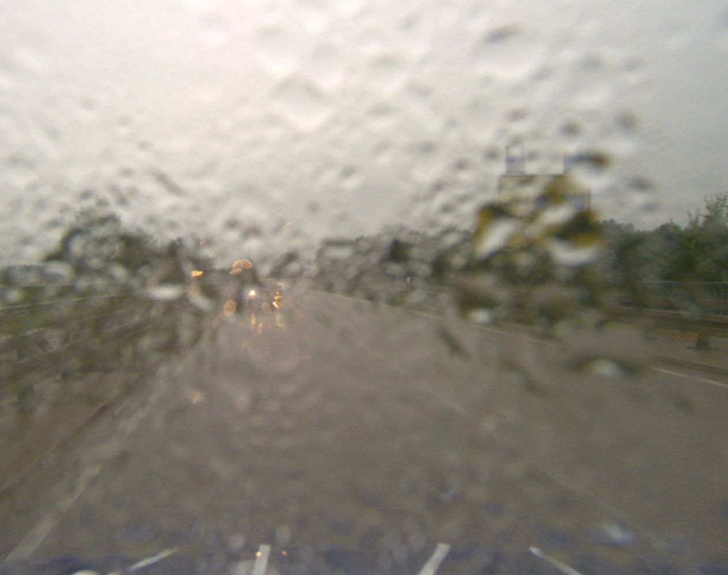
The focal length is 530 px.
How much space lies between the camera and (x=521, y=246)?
18048 mm

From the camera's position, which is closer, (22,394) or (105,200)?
(22,394)

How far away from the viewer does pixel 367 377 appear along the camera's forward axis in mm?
8709

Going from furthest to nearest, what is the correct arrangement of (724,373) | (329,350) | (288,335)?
1. (288,335)
2. (329,350)
3. (724,373)

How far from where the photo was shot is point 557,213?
18181mm

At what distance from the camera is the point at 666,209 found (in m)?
17.1

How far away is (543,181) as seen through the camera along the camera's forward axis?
18053 mm

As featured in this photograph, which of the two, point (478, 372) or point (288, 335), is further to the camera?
point (288, 335)

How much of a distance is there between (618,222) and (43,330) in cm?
1724

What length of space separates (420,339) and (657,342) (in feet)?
15.3

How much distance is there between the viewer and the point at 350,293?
41581 millimetres

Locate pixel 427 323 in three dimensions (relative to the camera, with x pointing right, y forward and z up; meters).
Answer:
(1.85, 17.70, -1.17)

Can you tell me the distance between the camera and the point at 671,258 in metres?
20.7

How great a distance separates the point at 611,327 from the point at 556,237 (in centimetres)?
724

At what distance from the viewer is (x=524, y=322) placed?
49.7 feet

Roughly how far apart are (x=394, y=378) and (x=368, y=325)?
854cm

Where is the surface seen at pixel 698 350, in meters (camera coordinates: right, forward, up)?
(5.53, 10.27, -1.07)

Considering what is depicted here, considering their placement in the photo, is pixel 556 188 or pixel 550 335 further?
pixel 556 188

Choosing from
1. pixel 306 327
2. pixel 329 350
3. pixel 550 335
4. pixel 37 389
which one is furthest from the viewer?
pixel 306 327

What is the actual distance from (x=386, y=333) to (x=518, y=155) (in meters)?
7.58

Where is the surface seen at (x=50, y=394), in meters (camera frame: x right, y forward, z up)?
(-4.28, 6.55, -1.47)

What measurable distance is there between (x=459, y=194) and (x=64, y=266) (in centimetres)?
2242

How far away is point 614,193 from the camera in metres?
17.9
